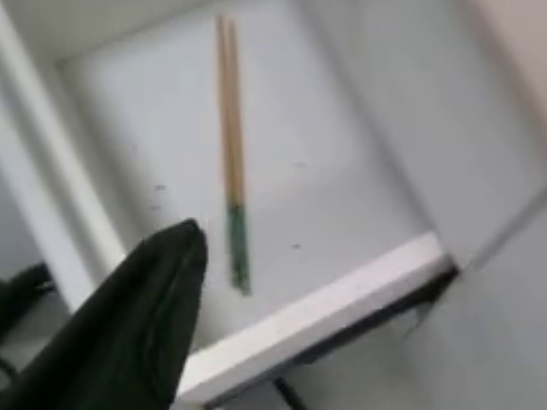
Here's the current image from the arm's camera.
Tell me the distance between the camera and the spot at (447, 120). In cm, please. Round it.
31 centimeters

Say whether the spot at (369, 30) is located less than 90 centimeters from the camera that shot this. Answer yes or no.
yes

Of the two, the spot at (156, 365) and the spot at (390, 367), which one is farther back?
the spot at (390, 367)

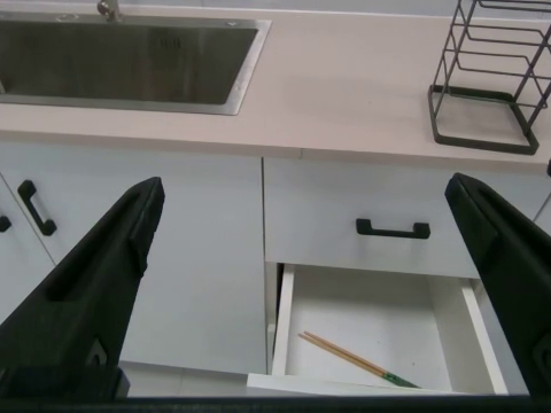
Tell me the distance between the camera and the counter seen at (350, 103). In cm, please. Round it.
54 centimeters

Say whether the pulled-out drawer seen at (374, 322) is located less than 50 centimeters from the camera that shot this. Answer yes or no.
no

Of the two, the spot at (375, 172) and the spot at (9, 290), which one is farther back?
the spot at (9, 290)

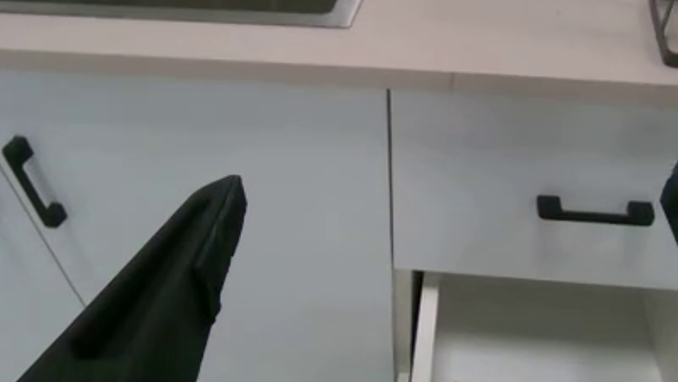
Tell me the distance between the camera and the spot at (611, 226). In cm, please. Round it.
48 centimeters

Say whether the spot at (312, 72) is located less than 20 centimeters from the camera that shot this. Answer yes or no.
no

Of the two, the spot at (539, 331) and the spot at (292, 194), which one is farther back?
the spot at (539, 331)

